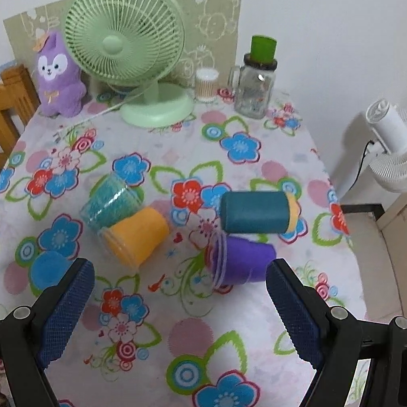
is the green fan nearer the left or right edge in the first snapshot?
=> Left.
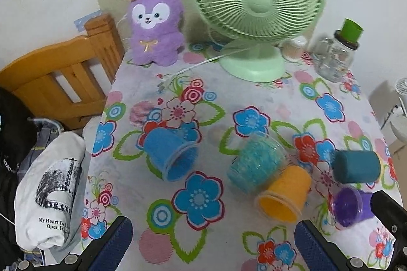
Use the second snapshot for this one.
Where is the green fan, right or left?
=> Right.
